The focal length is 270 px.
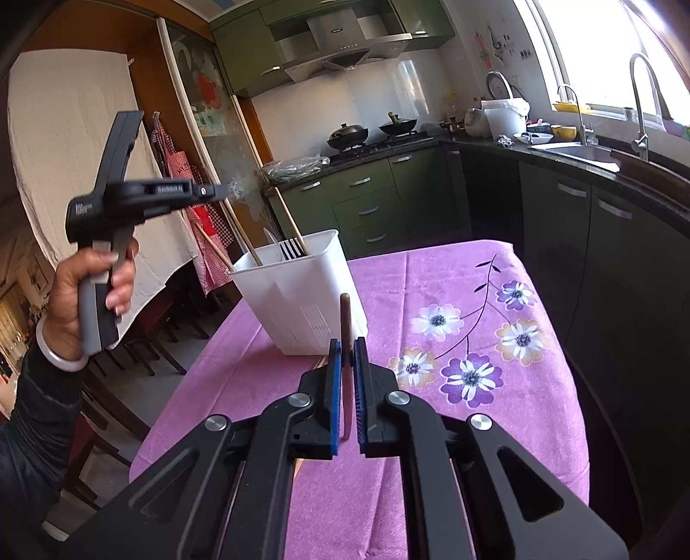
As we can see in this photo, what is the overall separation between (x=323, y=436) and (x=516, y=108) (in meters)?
1.42

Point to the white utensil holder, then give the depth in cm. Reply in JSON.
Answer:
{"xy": [311, 297], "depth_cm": 29.9}

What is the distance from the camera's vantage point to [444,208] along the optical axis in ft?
5.85

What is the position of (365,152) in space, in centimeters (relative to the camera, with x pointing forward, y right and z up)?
(171.5, 16.1, 93.1)

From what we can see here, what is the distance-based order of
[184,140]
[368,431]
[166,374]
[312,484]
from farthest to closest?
[166,374] > [184,140] > [312,484] > [368,431]

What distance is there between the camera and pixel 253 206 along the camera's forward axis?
1.56 metres

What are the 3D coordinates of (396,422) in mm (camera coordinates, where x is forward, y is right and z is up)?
(75, 17, -44)

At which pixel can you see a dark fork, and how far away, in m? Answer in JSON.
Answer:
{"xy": [291, 249], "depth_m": 0.334}

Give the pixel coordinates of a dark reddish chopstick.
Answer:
(345,328)

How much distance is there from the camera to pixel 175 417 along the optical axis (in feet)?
1.09

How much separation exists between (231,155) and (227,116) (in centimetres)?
34.8

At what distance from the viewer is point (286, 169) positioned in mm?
1709

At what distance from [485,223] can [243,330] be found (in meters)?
1.40

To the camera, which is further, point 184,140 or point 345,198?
point 345,198

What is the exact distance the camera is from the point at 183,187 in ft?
0.62

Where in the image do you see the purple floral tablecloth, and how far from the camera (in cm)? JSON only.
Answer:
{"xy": [453, 276], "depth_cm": 41.6}

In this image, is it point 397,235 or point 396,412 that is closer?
point 396,412

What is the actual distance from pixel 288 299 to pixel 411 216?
169.2 cm

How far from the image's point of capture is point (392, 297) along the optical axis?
16.80 inches

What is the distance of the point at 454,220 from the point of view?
6.005 feet

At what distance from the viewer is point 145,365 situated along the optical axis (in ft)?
5.57
